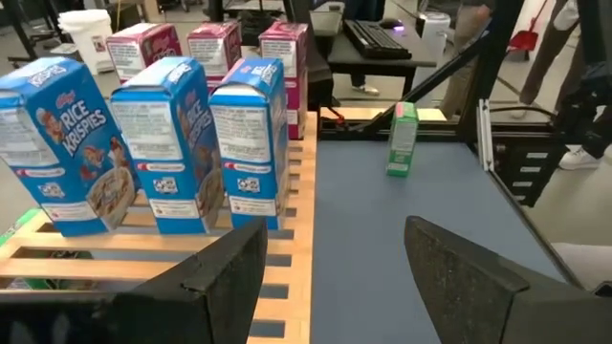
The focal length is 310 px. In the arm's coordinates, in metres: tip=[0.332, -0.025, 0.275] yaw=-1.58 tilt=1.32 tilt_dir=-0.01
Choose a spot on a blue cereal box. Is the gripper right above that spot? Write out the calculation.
Blue cereal box: at (64, 154)
Where the gripper would land: below the picture
Gap right in the picture ≈ -0.179 m
Gap up in the picture ≈ 0.102 m
Picture right, in the arm's axes = (cos(yaw), sin(yaw)) = (cos(-1.58), sin(-1.58)) = (-0.009, -1.000)
Picture up, in the arm's axes = (-sin(yaw), cos(yaw)) = (1.000, -0.009)
Move = gap right × picture right + gap up × picture up = -0.179 × (-0.009, -1.000) + 0.102 × (1.000, -0.009) = (0.104, 0.178) m
Goal = tip + move = (0.332, -0.025) + (0.104, 0.178) = (0.436, 0.153) m
Length of the move = √(0.104² + 0.178²) = 0.206 m
Lined up (within 0.02 m)? 0.206 ≥ 0.02, so no
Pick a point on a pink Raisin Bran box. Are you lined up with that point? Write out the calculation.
Pink Raisin Bran box: at (145, 42)
Where the gripper would land: below the picture
Gap right in the picture ≈ -0.177 m
Gap up in the picture ≈ 0.253 m
Picture right, in the arm's axes = (cos(yaw), sin(yaw)) = (cos(-1.58), sin(-1.58)) = (-0.009, -1.000)
Picture up, in the arm's axes = (-sin(yaw), cos(yaw)) = (1.000, -0.009)
Move = gap right × picture right + gap up × picture up = -0.177 × (-0.009, -1.000) + 0.253 × (1.000, -0.009) = (0.255, 0.175) m
Goal = tip + move = (0.332, -0.025) + (0.255, 0.175) = (0.587, 0.150) m
Length of the move = √(0.255² + 0.175²) = 0.309 m
Lined up (within 0.02 m)? 0.309 ≥ 0.02, so no
